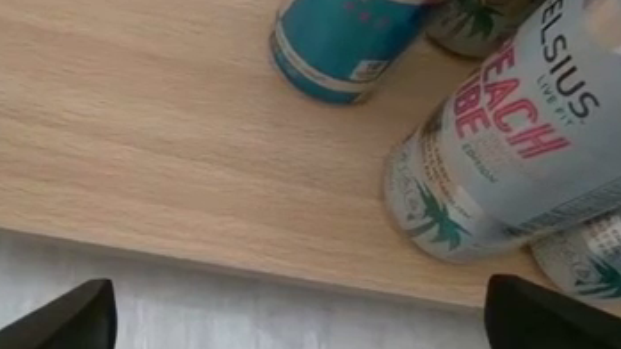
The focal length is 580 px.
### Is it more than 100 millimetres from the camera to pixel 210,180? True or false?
true

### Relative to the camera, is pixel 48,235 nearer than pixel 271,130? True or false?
true

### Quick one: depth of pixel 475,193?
183 millimetres

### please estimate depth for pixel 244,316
241 millimetres

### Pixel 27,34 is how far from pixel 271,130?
99 millimetres

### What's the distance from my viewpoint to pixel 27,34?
209 millimetres

